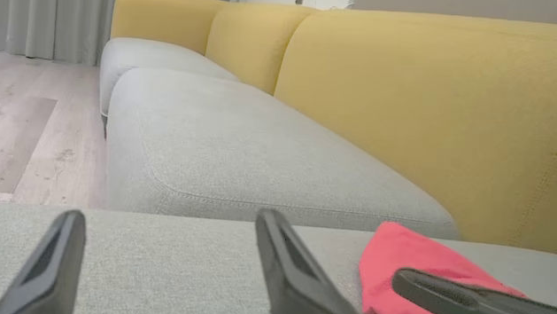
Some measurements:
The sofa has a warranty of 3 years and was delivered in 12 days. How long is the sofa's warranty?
The sofa's warranty is 3 years.

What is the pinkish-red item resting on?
The pinkish-red item is resting on the grey seat of the sofa.

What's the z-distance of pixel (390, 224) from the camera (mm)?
Roughly 457 mm.

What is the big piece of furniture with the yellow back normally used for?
Sitting or lounging on

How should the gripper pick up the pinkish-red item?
Close the fingers gently around a raised part of it and lift slowly, without snagging the seat fabric.

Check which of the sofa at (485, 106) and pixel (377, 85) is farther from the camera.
Pixel (377, 85).

